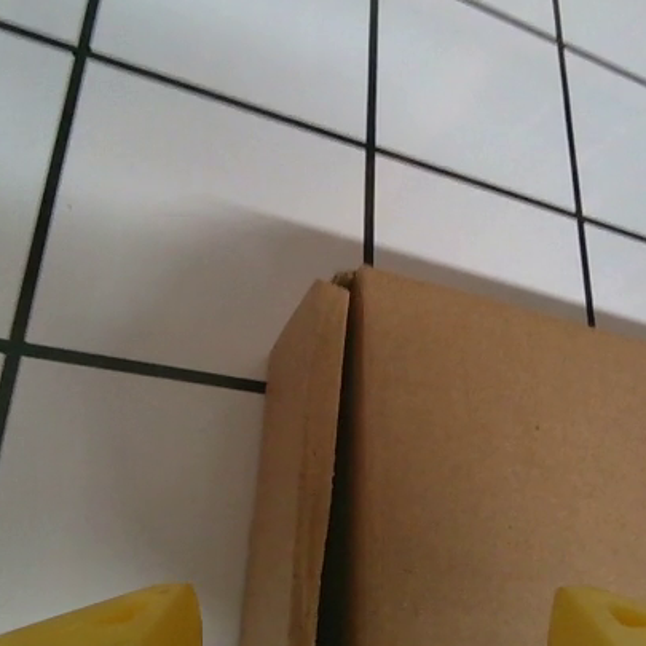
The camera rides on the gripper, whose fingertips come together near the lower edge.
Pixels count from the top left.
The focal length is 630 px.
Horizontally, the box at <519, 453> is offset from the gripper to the right.
